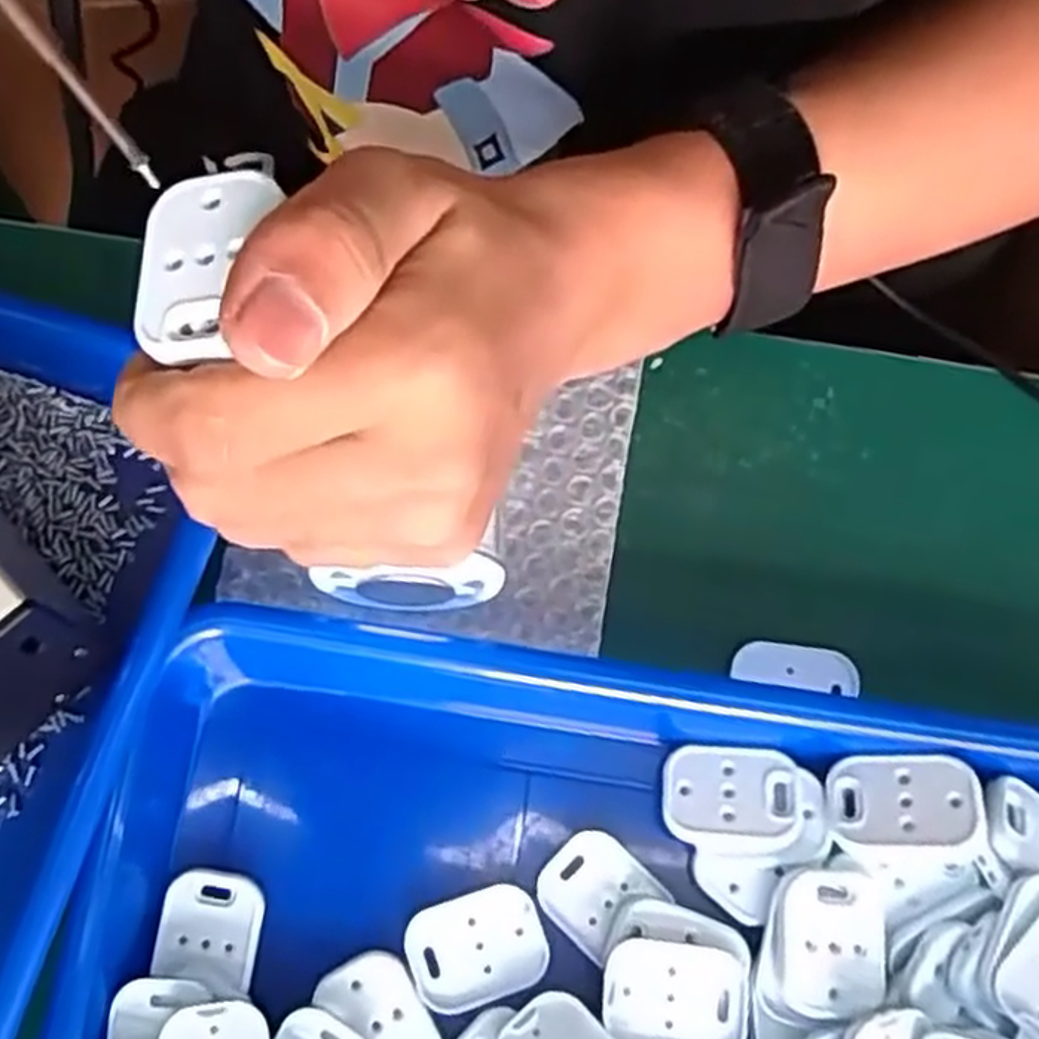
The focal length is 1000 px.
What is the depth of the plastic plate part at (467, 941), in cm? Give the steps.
Endpoints: (409, 971), (542, 925)
Actual size ≈ 4.1 cm
Size in the image = √((542 − 409)² + (971 − 925)²) = 141 px
Depth = focal length × actual size / size in the image = 1000 × 4.1 / 141 = 29.1 cm
